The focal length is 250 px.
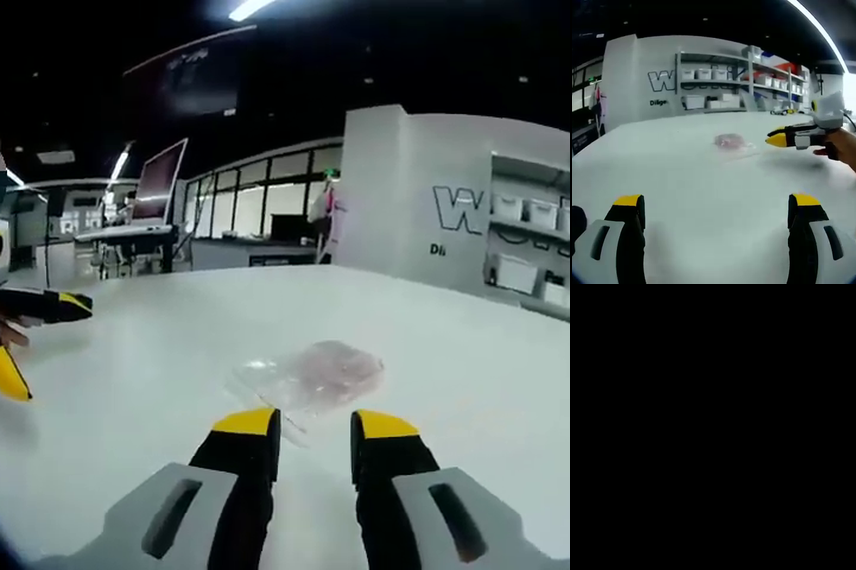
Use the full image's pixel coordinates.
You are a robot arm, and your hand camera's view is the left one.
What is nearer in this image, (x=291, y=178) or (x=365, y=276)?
(x=365, y=276)

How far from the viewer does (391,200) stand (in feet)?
8.030

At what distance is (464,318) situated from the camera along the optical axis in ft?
1.516

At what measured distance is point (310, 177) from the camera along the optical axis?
3.921 meters

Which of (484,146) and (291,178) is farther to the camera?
(291,178)

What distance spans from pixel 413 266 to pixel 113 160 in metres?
5.569

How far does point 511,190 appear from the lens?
1.584 meters

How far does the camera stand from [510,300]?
1424 millimetres

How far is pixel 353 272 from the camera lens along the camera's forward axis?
3.434 feet

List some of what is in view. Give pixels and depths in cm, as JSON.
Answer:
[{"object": "resealable bag", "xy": [311, 376], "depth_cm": 23.1}]

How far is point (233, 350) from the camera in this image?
0.275 meters

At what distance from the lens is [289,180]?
4.219 m

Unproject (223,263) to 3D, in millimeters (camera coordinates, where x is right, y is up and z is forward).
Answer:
(-635, 225, 2503)

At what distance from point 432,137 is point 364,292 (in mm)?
2643

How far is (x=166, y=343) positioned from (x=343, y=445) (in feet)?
0.741

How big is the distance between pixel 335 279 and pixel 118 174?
546.3 centimetres

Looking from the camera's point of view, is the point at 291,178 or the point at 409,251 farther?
the point at 291,178

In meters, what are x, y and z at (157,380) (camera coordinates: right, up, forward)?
(-0.119, -0.085, 0.197)
